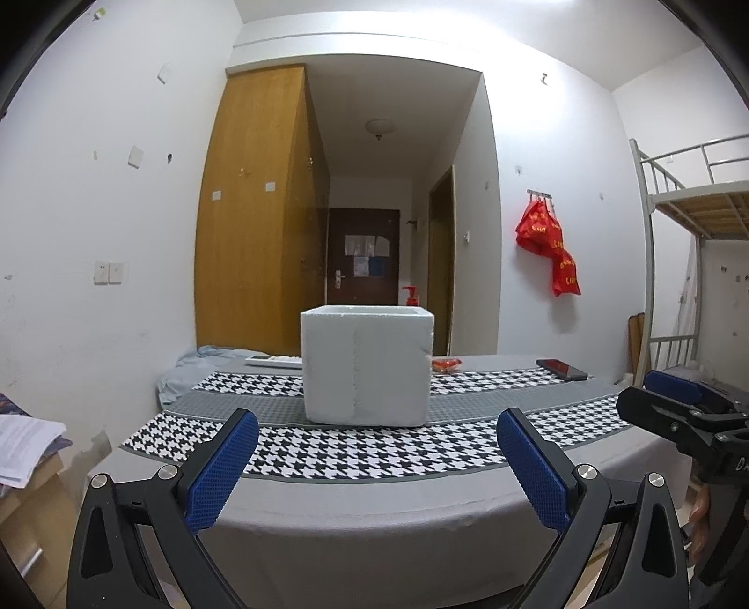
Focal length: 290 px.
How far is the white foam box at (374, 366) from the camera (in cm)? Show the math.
Real size ≈ 17.5 cm
Endpoints: (301, 365), (430, 367)
Apparent size = √((430 − 301)² + (367 − 365)²) = 129 px
Distance from the camera = focal length × real size ÷ apparent size = 290 × 17.5 ÷ 129 = 39.3 cm
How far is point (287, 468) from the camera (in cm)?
28.6
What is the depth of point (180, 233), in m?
1.288
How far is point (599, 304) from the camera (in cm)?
163.5
